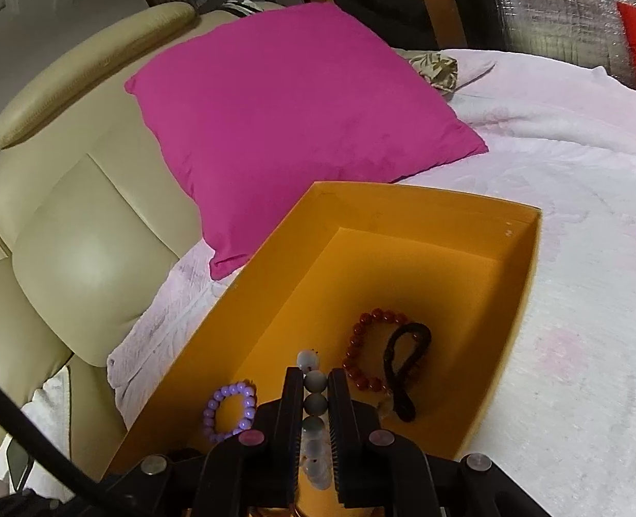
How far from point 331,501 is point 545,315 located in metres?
0.191

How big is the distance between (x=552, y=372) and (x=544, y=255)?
105mm

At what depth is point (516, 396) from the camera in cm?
15.3

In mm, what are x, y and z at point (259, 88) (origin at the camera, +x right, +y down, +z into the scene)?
(-65, -198, 325)

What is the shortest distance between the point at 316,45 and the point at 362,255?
28.5 centimetres

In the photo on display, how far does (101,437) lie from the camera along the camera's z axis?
28.5cm

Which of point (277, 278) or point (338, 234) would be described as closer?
point (277, 278)

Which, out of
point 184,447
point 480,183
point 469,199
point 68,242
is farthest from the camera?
point 68,242

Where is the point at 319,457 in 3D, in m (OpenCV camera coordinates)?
(0.001, 0.076, 0.105)

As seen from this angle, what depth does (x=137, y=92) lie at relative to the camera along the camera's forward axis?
36.7 centimetres

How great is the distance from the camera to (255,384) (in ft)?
0.776

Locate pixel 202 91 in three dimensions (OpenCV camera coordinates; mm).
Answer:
(-136, -206, 327)

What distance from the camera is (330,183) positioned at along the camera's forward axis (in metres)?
0.276

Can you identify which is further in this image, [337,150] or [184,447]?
[337,150]

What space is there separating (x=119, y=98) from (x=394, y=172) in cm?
50.1

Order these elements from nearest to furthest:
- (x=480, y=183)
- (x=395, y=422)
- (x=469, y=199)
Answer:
(x=395, y=422) < (x=469, y=199) < (x=480, y=183)

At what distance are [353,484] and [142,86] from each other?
501 millimetres

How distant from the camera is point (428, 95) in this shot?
0.358m

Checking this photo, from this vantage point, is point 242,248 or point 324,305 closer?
point 324,305

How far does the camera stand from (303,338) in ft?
0.812

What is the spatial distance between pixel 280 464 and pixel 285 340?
18.9 centimetres

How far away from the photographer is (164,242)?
0.392 meters

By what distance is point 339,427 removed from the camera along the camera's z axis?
0.079 metres
